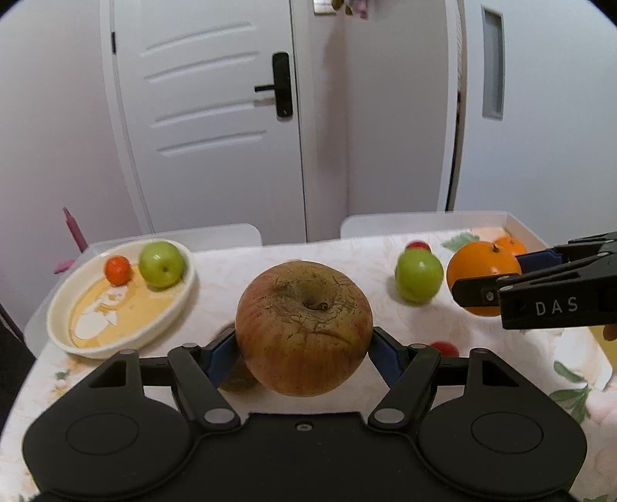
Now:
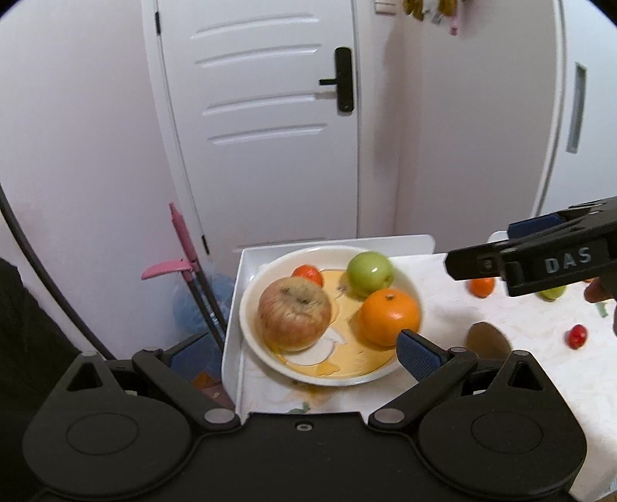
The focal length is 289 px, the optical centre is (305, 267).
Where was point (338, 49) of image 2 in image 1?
[275, 55]
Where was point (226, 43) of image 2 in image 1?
[171, 58]
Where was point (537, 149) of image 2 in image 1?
[438, 119]
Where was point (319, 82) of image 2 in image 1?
[255, 89]
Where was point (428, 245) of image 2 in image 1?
[254, 236]
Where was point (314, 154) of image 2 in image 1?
[256, 162]
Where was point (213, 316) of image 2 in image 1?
hidden
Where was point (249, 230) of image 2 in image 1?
hidden
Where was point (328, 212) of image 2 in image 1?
[275, 221]
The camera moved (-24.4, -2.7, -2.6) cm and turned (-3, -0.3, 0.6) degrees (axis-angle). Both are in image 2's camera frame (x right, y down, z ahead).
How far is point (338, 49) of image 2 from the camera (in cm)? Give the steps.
Match in image 1: (275, 55)
Lens distortion: too large to triangulate
Depth ≈ 85.7 cm
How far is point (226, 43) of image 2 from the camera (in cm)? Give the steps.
Match in image 1: (171, 58)
Lens distortion: too large to triangulate
Depth ≈ 82.3 cm
